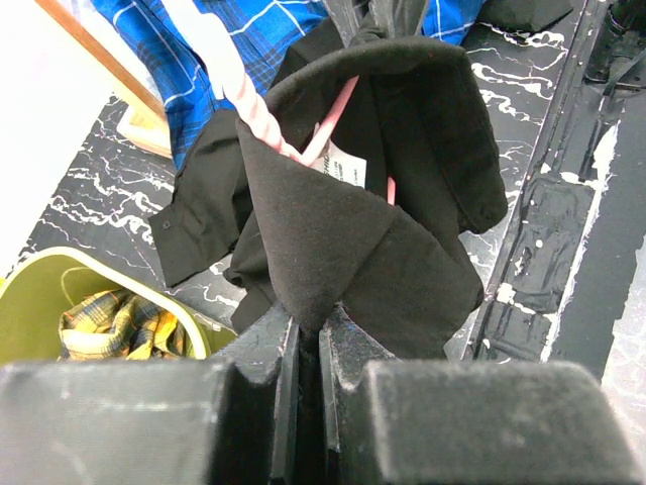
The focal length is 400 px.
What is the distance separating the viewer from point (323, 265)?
0.100 metres

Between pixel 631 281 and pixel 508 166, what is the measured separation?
18.0 centimetres

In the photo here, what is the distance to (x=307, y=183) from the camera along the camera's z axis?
0.296 feet

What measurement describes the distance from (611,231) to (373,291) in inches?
16.77

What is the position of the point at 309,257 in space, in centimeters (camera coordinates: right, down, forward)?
(-0.2, 0.3, 9.8)

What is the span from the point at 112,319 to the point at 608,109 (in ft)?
2.105

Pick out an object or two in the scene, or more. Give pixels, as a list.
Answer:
- hanger (338, 106)

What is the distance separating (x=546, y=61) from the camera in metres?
0.508

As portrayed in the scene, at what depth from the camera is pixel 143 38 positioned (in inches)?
19.80

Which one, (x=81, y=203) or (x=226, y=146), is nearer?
(x=226, y=146)

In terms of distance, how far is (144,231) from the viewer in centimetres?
60.1

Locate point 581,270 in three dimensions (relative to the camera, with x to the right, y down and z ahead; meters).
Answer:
(0.290, 0.027, 0.427)

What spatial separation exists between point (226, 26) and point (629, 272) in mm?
540

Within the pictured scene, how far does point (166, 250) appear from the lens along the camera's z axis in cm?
57.9

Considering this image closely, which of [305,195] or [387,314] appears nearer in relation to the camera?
[305,195]

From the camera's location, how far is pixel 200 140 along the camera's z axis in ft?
1.681

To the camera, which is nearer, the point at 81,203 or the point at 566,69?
the point at 566,69

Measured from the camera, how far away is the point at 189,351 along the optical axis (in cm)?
49.3
